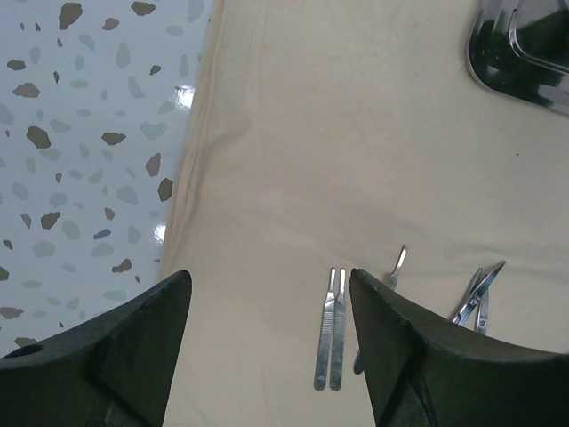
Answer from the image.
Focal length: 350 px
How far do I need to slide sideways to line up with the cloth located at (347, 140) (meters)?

Maybe 0.058 m right.

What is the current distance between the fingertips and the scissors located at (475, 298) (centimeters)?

26.2 cm.

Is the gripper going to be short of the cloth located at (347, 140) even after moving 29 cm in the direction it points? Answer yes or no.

No.

